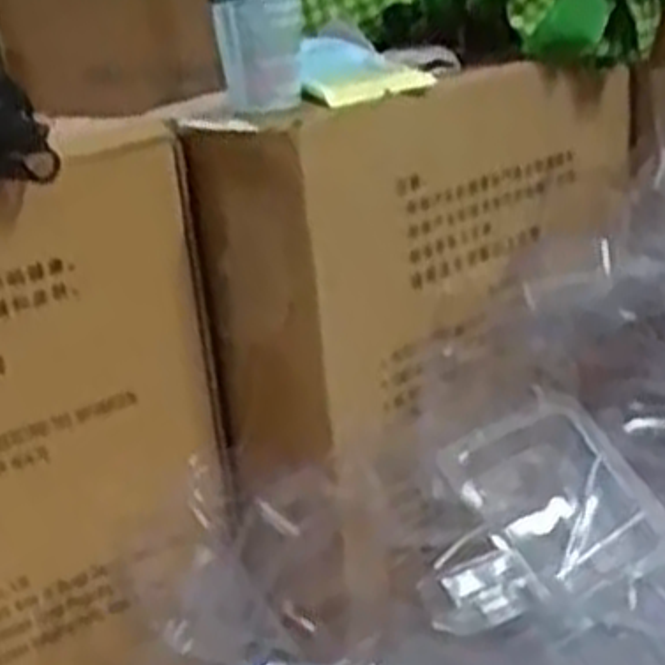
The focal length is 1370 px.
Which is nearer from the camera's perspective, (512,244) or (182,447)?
(182,447)

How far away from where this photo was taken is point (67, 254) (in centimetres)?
61.0

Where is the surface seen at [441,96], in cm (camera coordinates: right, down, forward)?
(5.3, -11.4, 67.7)

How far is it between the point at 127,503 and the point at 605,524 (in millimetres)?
224

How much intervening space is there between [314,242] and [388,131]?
0.220 feet

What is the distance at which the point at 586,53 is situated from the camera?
74.7 cm

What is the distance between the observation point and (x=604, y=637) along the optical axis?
58.1cm

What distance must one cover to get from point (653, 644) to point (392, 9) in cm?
37.5

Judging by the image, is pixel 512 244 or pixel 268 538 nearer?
pixel 268 538

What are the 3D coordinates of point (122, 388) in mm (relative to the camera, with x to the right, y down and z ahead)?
(-98, 26, 636)

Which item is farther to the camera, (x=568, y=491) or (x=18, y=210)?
(x=568, y=491)

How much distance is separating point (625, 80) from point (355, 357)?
0.25 meters

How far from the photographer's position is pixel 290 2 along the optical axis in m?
0.63

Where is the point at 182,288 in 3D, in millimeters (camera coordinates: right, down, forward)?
(-71, -21, 654)

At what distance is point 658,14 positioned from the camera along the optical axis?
0.75 meters

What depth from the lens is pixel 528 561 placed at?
25.33 inches

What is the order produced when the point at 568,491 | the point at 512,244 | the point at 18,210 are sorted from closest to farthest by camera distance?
the point at 18,210
the point at 568,491
the point at 512,244

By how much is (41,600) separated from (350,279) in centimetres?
20.8

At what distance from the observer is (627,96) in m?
0.80

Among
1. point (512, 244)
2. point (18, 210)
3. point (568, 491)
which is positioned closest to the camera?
point (18, 210)

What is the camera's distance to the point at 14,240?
586 millimetres

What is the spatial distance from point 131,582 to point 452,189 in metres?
0.25

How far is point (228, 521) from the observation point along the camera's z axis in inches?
24.67
